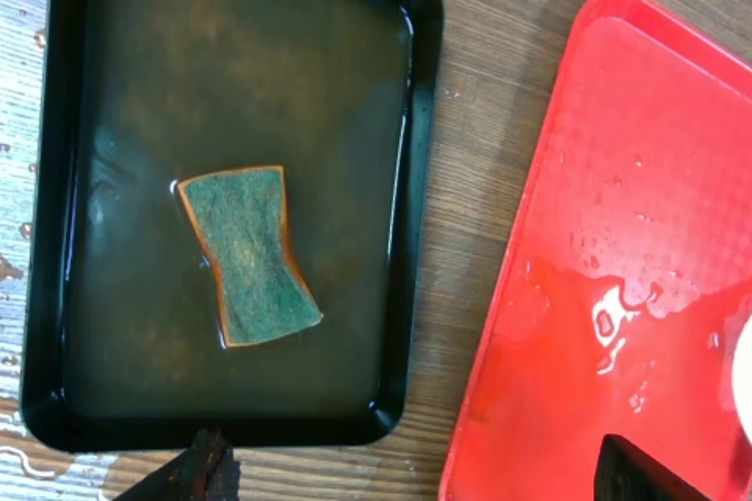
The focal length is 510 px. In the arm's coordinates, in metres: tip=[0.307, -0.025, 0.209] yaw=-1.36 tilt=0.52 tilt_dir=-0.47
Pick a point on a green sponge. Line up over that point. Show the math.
Green sponge: at (232, 198)
Going straight down, the gripper lands at: (292, 324)
Gap right in the image: about -0.031 m
Gap up in the image: about 0.067 m
Image right, in the arm's axes = (cos(yaw), sin(yaw)) = (cos(-1.36), sin(-1.36)) = (0.209, -0.978)
Image up, in the arm's axes = (-sin(yaw), cos(yaw)) = (0.978, 0.209)
Move = gap right * image right + gap up * image up = -0.031 * (0.209, -0.978) + 0.067 * (0.978, 0.209) = (0.059, 0.044) m
Goal = tip + move = (0.307, -0.025) + (0.059, 0.044) = (0.366, 0.019) m
Distance to move = sqrt(0.059^2 + 0.044^2) = 0.074 m
Lined up to begin with (within 0.02 m)? 0.074 >= 0.02, so no
